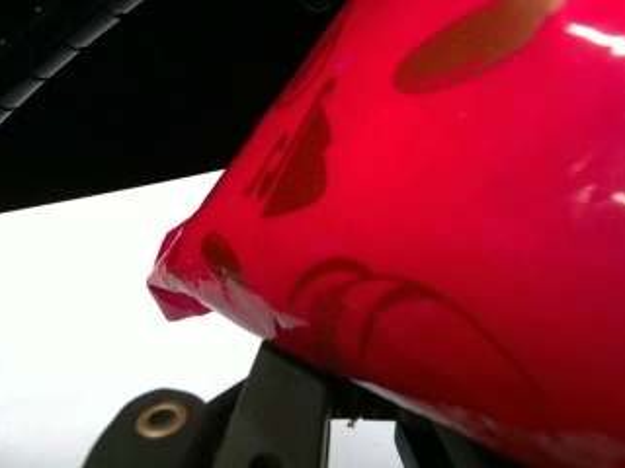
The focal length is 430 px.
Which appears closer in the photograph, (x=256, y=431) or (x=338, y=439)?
(x=256, y=431)

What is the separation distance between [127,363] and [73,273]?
11.1 cm

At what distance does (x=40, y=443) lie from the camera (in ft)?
0.60

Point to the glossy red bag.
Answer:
(495, 195)

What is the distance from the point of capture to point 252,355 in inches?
9.24

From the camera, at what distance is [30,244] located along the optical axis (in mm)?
331

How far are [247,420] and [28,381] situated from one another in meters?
0.21

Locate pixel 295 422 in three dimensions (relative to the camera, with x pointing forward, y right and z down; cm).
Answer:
(6.3, -0.3, 2.8)

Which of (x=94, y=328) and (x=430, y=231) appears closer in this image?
(x=430, y=231)

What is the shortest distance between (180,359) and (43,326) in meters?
0.09

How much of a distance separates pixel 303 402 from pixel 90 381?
191 millimetres

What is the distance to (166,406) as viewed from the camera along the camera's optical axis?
6.6 centimetres

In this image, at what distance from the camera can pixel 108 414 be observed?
0.645ft

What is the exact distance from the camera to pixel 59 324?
0.25 metres

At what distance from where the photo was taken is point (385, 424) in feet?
0.66

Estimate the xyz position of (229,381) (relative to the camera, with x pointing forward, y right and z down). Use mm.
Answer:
(218, -43, 76)

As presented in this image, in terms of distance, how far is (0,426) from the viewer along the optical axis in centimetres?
18.8

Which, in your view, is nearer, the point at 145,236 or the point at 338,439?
the point at 338,439
